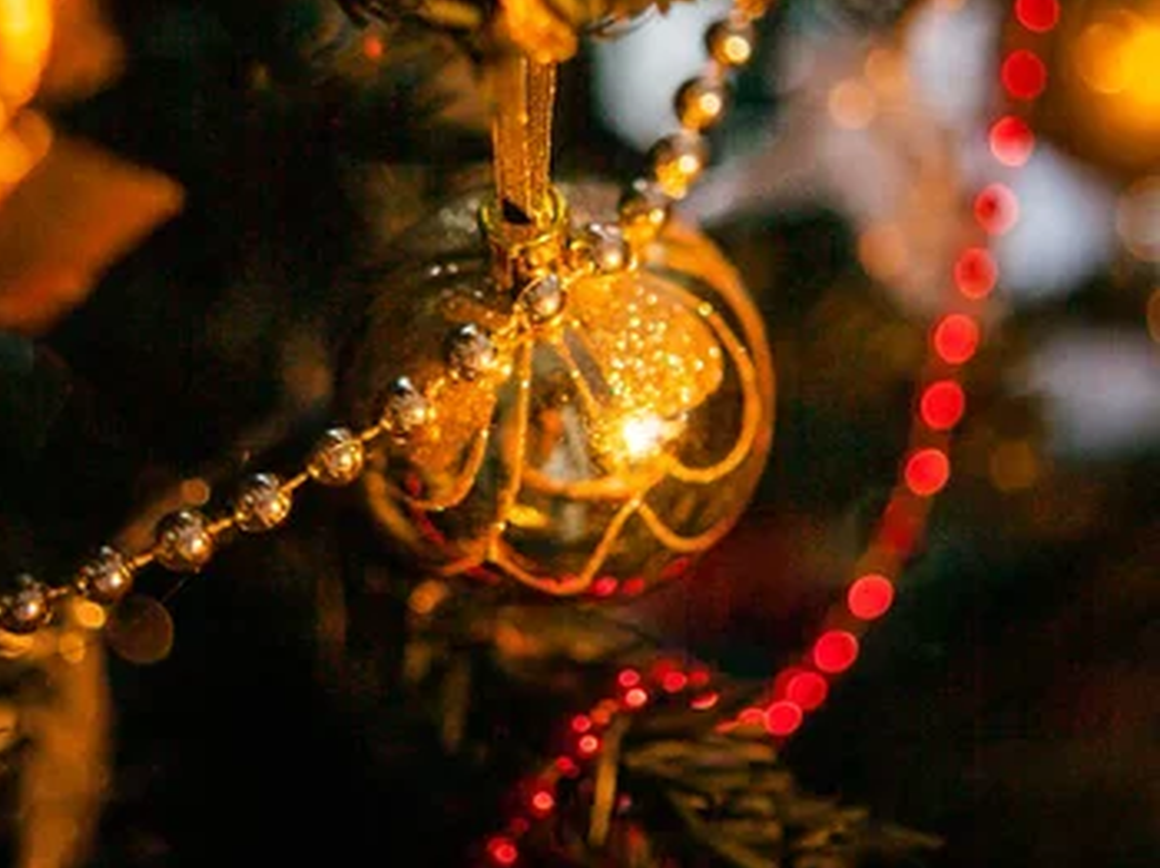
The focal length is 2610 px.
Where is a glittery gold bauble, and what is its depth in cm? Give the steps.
Position in the image: (568, 412)
Edges: (349, 389), (770, 422)
Size in the image = √((770 - 349)² + (422 - 389)²) = 422 px
Physical size ≈ 6.7 cm
Depth = focal length × physical size / size in the image = 2610 × 6.7 / 422 = 41.4 cm
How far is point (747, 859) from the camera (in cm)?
40.5
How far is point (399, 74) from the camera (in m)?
0.477
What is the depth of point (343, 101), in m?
0.477
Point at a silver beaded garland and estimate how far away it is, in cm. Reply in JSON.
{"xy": [459, 342], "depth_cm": 39.8}
